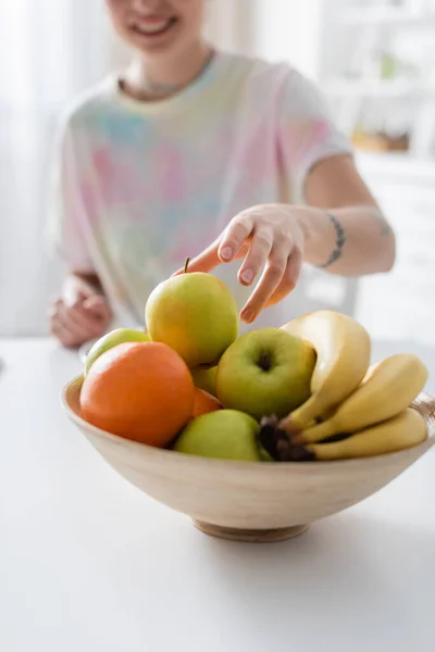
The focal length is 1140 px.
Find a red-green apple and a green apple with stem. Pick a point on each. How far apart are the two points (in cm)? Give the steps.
Red-green apple: at (265, 373), depth ≈ 84.4 cm
Green apple with stem: at (194, 316), depth ≈ 89.4 cm
Offset in the image plane ≈ 6.9 cm
Depth offset = 89.4 − 84.4 = 5.0 cm
Distance = √(offset in the image plane² + depth offset²) = √(6.9² + 5.0²) = 8.5 cm
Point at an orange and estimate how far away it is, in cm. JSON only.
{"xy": [139, 392], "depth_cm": 82.1}
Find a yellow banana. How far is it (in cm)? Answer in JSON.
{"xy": [375, 398], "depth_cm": 80.9}
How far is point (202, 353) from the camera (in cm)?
90.8
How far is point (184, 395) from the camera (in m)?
0.828
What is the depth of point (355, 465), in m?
0.769
